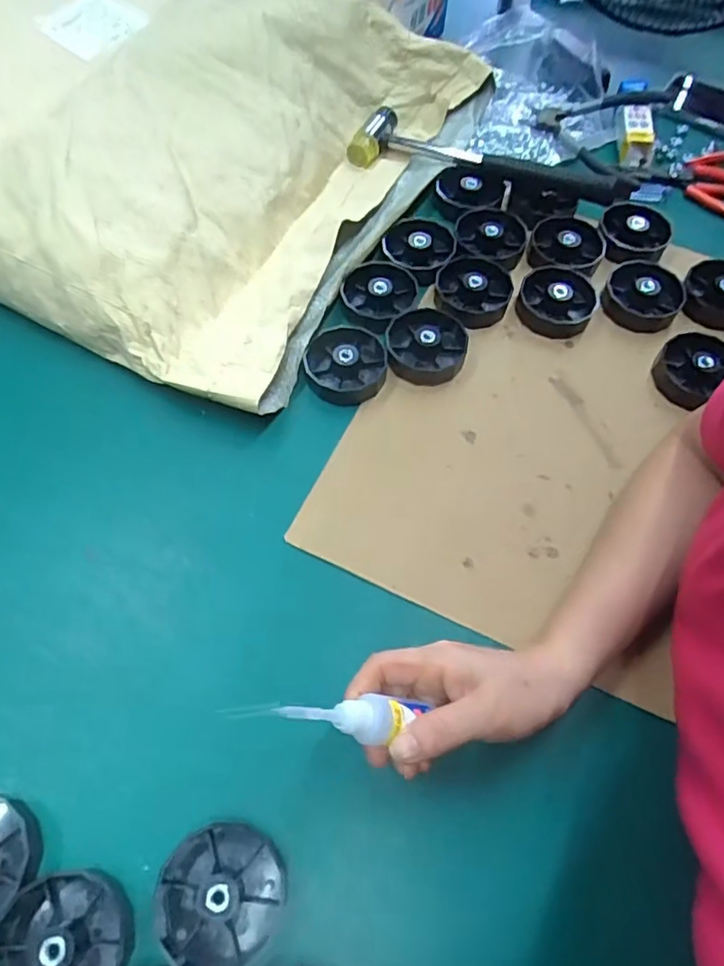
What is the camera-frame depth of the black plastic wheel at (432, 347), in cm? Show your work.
Edge pixels: (385, 346), (468, 346)
Actual size across the view ≈ 7.0 cm
Size in pixels = 468 - 385 = 83 px
Focal length ≈ 590 px
Distance from the camera = focal length · actual size / size in pixels = 590 · 7.0 / 83 = 49.8 cm
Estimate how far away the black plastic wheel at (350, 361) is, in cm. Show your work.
Edge pixels: (303, 366), (387, 366)
Actual size across the view ≈ 7.0 cm
Size in pixels = 387 - 303 = 84 px
Distance from the camera = focal length · actual size / size in pixels = 590 · 7.0 / 84 = 49.2 cm
